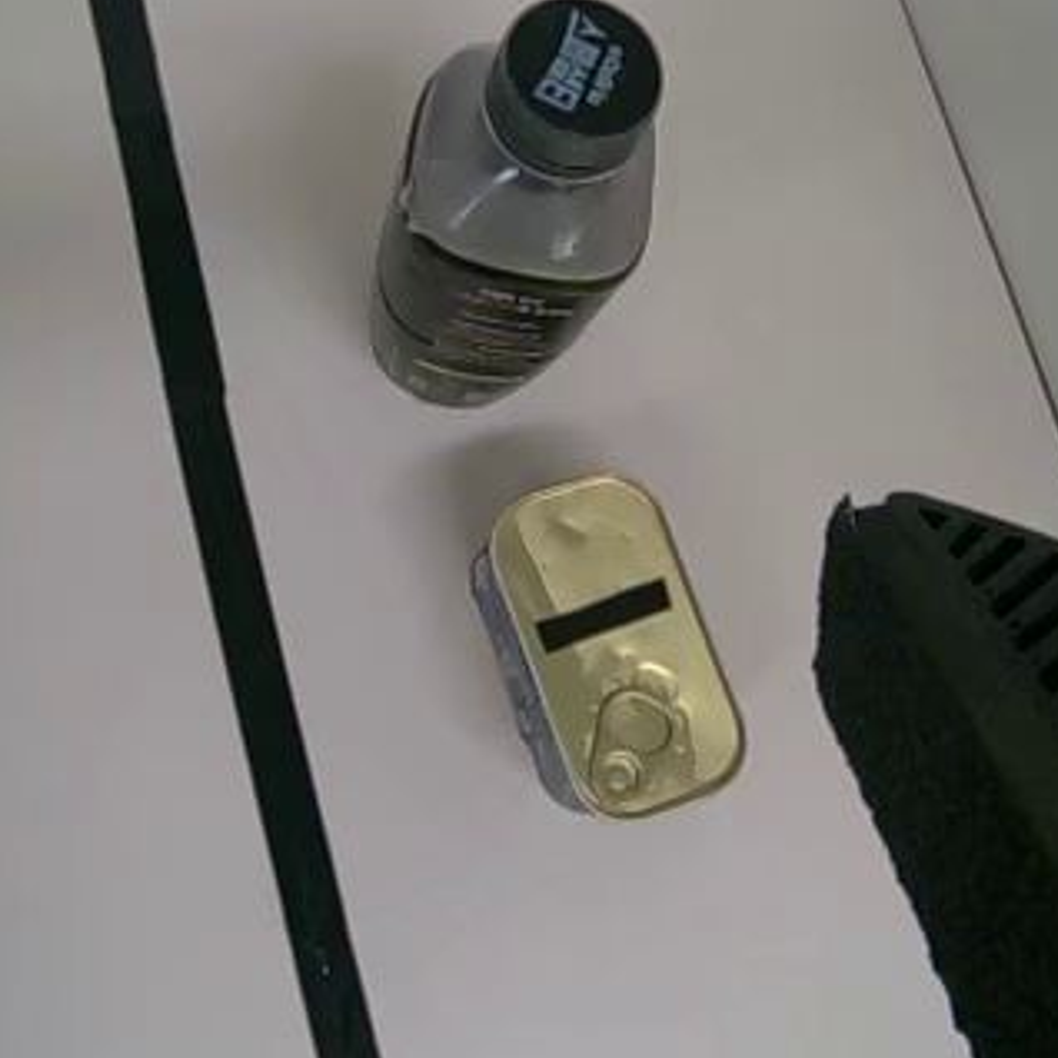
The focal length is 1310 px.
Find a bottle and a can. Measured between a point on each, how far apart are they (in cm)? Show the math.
Bottle: pixel (520, 204), depth ≈ 32.4 cm
Can: pixel (617, 687), depth ≈ 38.6 cm
Gap in the image plane ≈ 13.4 cm
Depth gap = 38.6 - 32.4 = 6.2 cm
Distance = sqrt(gap in the image plane^2 + depth gap^2) = sqrt(13.4^2 + 6.2^2) = 14.8 cm
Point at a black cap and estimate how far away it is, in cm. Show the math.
Position in the image: (573, 84)
Edges: (487, 84), (660, 84)
Apparent size = 660 - 487 = 173 px
True size ≈ 4.1 cm
Depth = focal length * true size / apparent size = 1310 * 4.1 / 173 = 31.0 cm
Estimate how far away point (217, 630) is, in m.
0.413
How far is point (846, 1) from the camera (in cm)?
52.9
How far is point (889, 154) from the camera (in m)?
0.512
